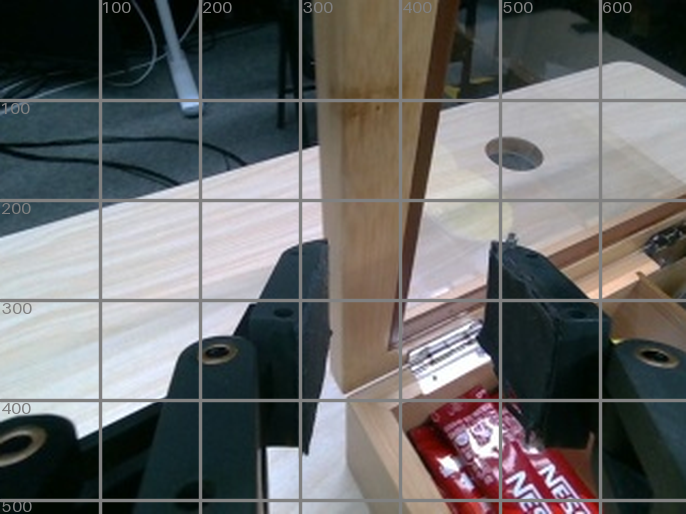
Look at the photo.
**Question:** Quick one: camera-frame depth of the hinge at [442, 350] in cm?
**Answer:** I'd say 18.3 centimeters.

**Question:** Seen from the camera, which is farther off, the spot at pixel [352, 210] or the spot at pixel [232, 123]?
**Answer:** It would be the spot at pixel [232, 123].

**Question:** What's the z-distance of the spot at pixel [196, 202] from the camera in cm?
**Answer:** The depth is 35.5 centimeters.

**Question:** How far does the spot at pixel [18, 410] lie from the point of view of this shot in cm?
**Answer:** Approximately 24.9 centimeters.

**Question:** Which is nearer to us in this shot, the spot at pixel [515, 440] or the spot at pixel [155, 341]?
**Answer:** The spot at pixel [515, 440].

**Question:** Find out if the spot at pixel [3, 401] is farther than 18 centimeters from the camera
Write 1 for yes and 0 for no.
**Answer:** 1

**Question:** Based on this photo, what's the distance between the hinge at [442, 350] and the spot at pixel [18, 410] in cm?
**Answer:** I get 22.1 centimeters.

